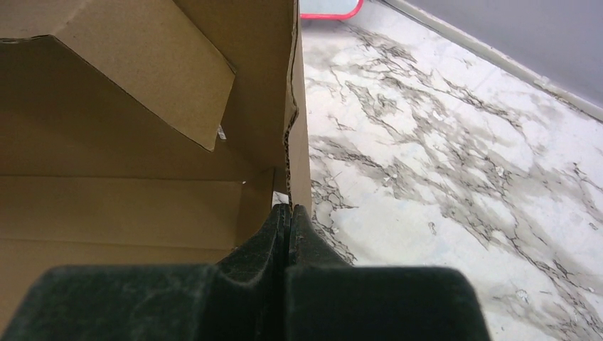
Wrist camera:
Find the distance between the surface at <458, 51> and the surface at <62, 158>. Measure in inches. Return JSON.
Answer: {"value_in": 17.8}
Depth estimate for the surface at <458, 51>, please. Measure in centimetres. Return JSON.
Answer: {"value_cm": 40.6}
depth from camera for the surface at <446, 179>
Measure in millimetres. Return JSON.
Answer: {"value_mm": 305}
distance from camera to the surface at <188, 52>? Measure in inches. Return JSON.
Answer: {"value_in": 4.9}
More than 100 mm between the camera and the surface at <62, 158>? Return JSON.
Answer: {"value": true}
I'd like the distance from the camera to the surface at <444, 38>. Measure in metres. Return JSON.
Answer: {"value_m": 0.421}
